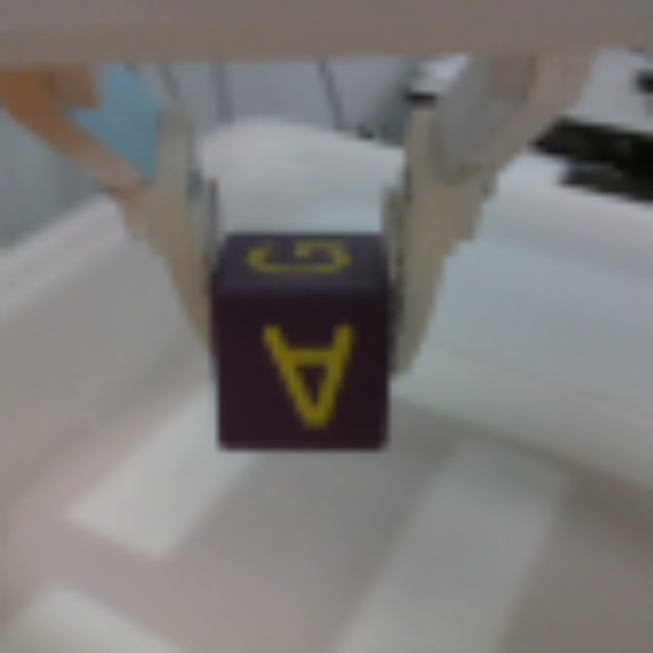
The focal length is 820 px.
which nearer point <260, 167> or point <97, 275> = point <97, 275>
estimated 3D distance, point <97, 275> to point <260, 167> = 0.10 metres
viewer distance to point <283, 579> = 0.31 metres
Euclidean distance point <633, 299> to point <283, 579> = 0.20 metres
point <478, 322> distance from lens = 0.41 metres
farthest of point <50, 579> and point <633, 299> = point <633, 299>
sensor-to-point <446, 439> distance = 0.37 metres
